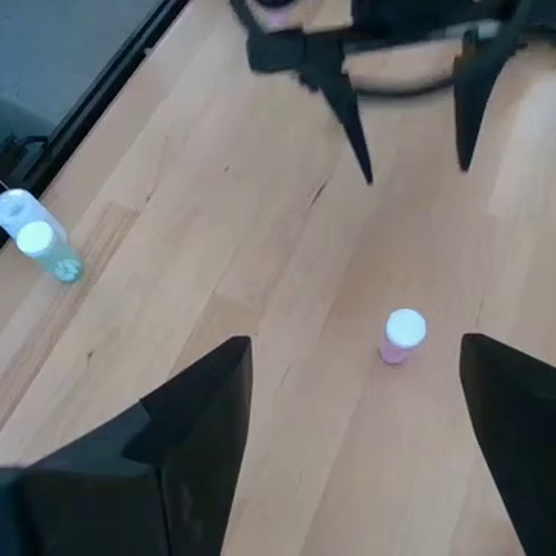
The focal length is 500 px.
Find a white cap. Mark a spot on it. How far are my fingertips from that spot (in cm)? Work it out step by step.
Where the fingertips would meet: pixel (368, 358), depth: about 10.9 cm
White cap: pixel (405, 323), depth: about 33.9 cm
Forward = object depth - fingertip depth = 33.9 - 10.9 = 23.0 cm
Right of the fingertips: about 4.7 cm
Down from the fingertips: about 1.6 cm
Straight-line distance = sqrt(forward^2 + right^2 + down^2) = sqrt(23.0^2 + 4.7^2 + 1.6^2) = 23.5 cm
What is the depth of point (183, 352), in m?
0.391
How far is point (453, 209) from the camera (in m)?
0.447
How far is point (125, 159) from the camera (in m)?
0.467
